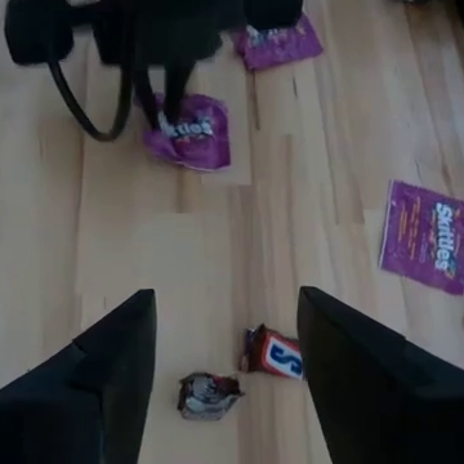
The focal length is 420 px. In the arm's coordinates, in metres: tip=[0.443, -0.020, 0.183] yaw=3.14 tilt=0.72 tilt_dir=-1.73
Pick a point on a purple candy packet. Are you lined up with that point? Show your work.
Purple candy packet: pixel (275, 47)
Spot straight below the gripper: (155, 355)
Gap right in the image ≈ 0.103 m
Gap up in the image ≈ 0.272 m
Image right, in the arm's axes = (cos(yaw), sin(yaw)) = (cos(3.14), sin(3.14)) = (-1.000, 0.002)
Image up, in the arm's axes = (-sin(yaw), cos(yaw)) = (-0.002, -1.000)
Move = gap right × image right + gap up × image up = 0.103 × (-1.000, 0.002) + 0.272 × (-0.002, -1.000) = (-0.104, -0.272) m
Goal = tip + move = (0.443, -0.020) + (-0.104, -0.272) = (0.339, -0.292) m
Distance to move = √((-0.104)² + (-0.272)²) = 0.291 m
Lined up (within 0.02 m)? 0.291 ≥ 0.02, so no
